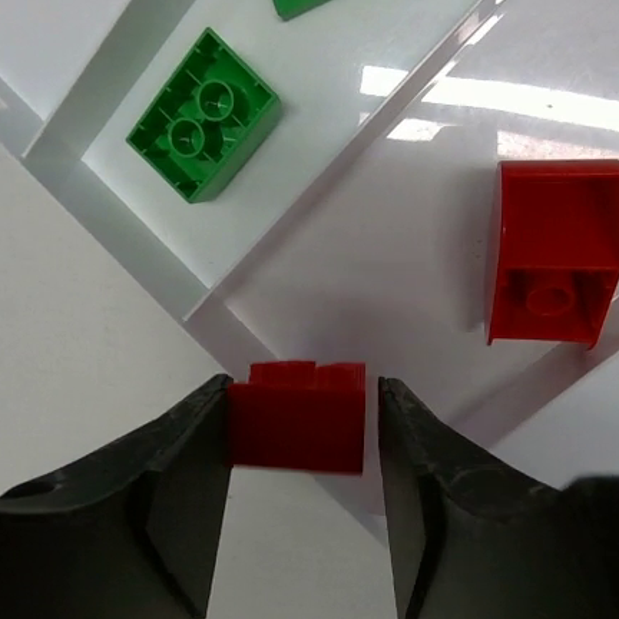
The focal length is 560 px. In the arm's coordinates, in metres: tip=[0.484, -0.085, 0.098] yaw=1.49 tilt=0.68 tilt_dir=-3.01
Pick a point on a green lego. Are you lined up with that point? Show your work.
Green lego: at (211, 116)
Going straight down, the gripper lands at: (305, 389)
Offset right in the picture ~ -0.043 m
Offset up in the picture ~ 0.077 m
Picture right, in the arm's axes = (cos(yaw), sin(yaw)) = (cos(1.49), sin(1.49)) = (0.081, 0.997)
Picture up, in the arm's axes = (-sin(yaw), cos(yaw)) = (-0.997, 0.081)
Move = offset right * picture right + offset up * picture up = -0.043 * (0.081, 0.997) + 0.077 * (-0.997, 0.081) = (-0.080, -0.037) m
New position = tip + move = (0.484, -0.085) + (-0.080, -0.037) = (0.404, -0.122) m
Length of the move = sqrt((-0.080)**2 + (-0.037)**2) = 0.088 m
Lined up (within 0.02 m)? 0.088 >= 0.02, so no
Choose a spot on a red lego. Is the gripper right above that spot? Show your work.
Red lego: at (560, 212)
Going straight down, the gripper lands at: (305, 389)
Offset right in the picture ~ 0.066 m
Offset up in the picture ~ 0.047 m
Picture right, in the arm's axes = (cos(yaw), sin(yaw)) = (cos(1.49), sin(1.49)) = (0.081, 0.997)
Picture up, in the arm's axes = (-sin(yaw), cos(yaw)) = (-0.997, 0.081)
Move = offset right * picture right + offset up * picture up = 0.066 * (0.081, 0.997) + 0.047 * (-0.997, 0.081) = (-0.042, 0.070) m
New position = tip + move = (0.484, -0.085) + (-0.042, 0.070) = (0.442, -0.015) m
Length of the move = sqrt((-0.042)**2 + 0.070**2) = 0.082 m
Lined up (within 0.02 m)? 0.082 >= 0.02, so no
